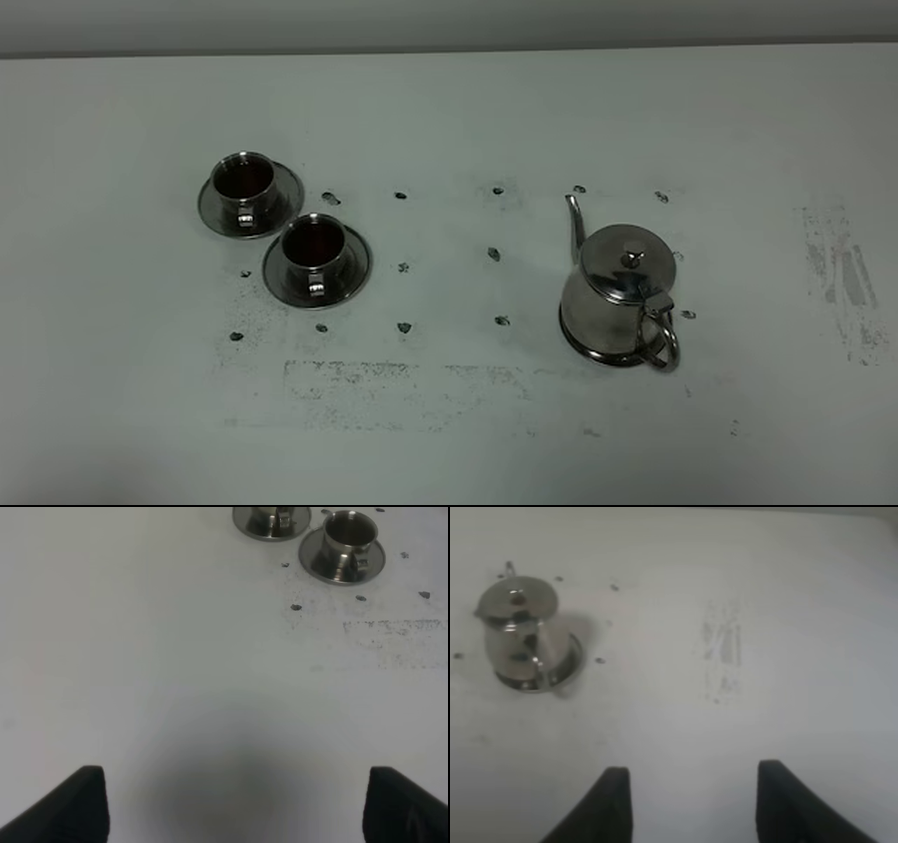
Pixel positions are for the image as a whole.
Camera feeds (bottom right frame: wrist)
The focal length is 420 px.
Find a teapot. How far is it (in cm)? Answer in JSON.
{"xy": [523, 633], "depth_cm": 38.9}
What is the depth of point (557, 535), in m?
0.646
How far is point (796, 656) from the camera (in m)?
0.492
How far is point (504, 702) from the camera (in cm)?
44.6
